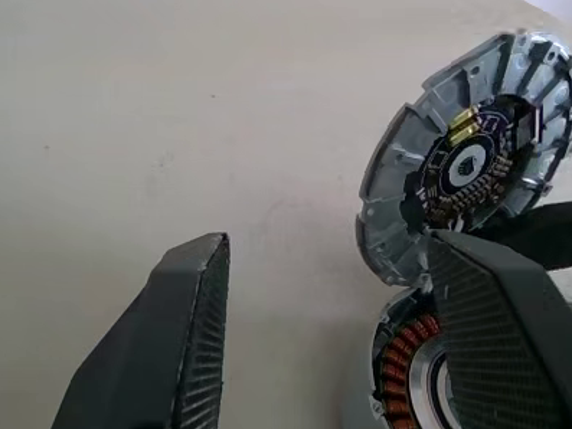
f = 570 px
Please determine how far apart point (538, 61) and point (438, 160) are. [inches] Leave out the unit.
1.5
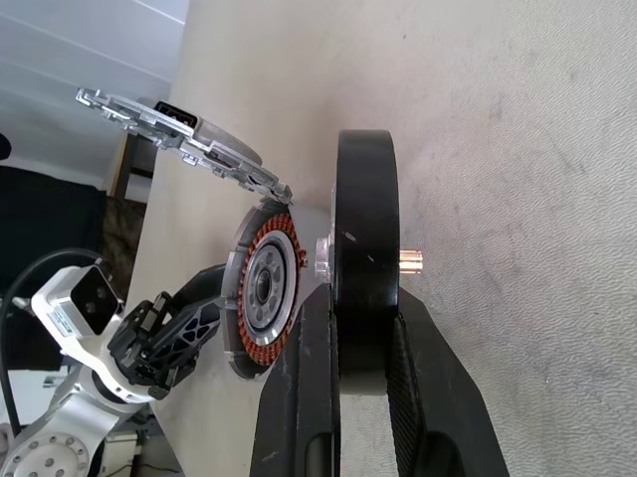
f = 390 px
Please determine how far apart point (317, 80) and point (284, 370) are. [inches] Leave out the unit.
9.0
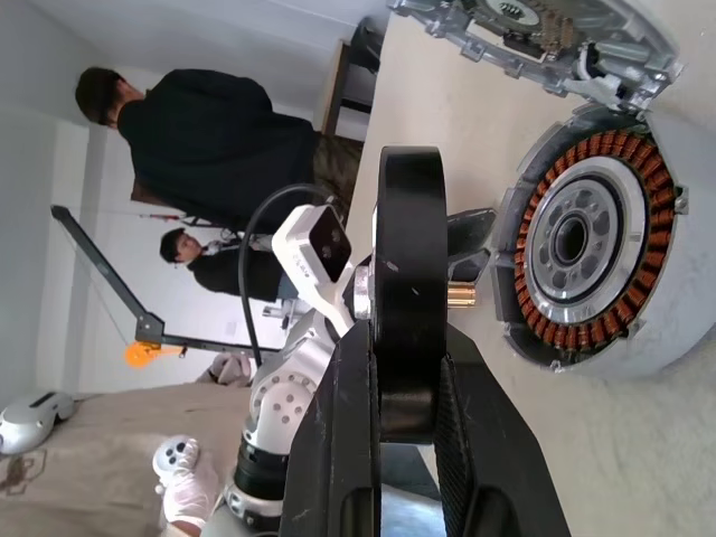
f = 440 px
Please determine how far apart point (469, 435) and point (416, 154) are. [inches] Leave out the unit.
2.3
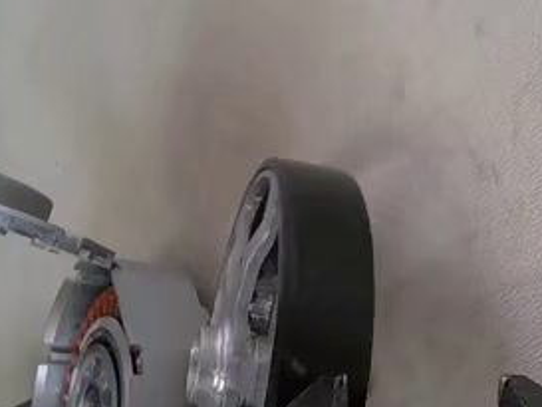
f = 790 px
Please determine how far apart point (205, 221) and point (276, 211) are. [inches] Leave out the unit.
4.8
